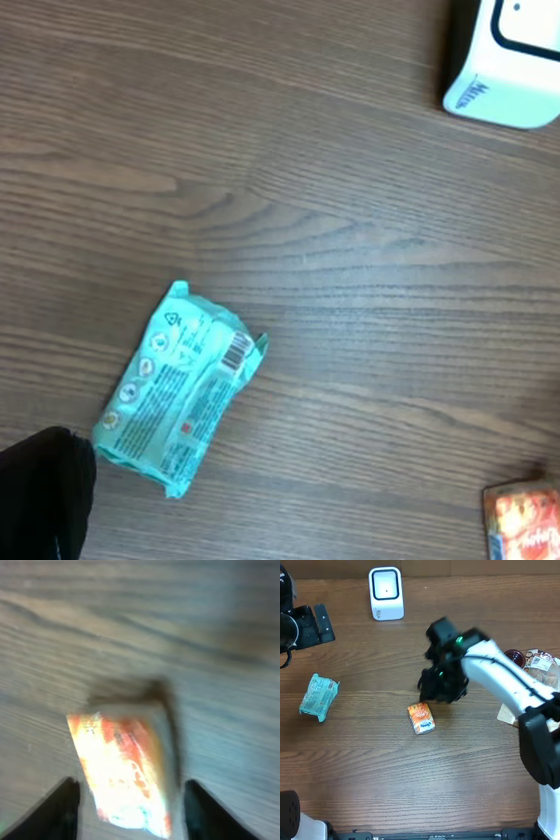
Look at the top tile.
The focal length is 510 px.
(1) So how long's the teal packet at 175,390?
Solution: approx. 115 millimetres
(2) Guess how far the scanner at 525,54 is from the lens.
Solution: approx. 333 millimetres
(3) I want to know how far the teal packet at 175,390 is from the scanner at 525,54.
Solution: approx. 319 millimetres
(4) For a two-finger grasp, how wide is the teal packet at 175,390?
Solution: approx. 68 millimetres
